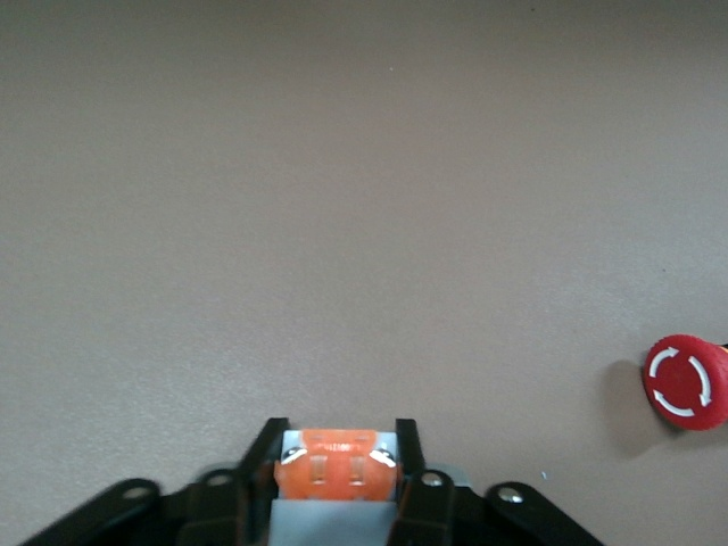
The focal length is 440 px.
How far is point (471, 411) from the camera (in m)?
0.181
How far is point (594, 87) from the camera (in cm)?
28.6
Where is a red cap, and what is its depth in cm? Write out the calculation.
Pixel: (686, 369)
Opposite edges: (685, 334), (685, 428)
Span in the image = 428 - 334 = 94 px
True span ≈ 3.8 cm
Distance from the camera = focal length · true span / span in the image = 440 · 3.8 / 94 = 17.8 cm
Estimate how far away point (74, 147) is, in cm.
19.5
